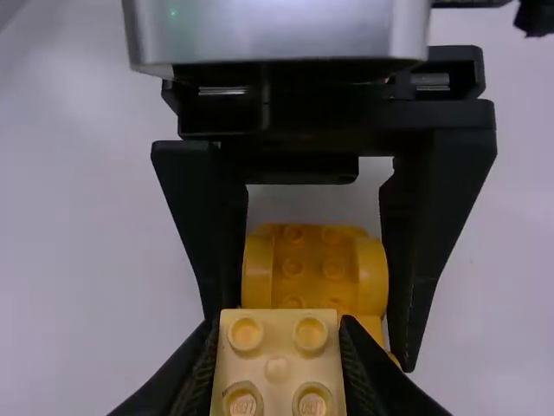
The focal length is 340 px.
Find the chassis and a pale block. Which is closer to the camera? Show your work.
Chassis: pixel (316, 271), depth ≈ 13.3 cm
Pale block: pixel (277, 368), depth ≈ 8.5 cm
Depths: 8.5 < 13.3
Closer to the camera: pale block
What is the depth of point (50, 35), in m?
0.279
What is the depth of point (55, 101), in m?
0.232
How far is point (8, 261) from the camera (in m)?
0.164
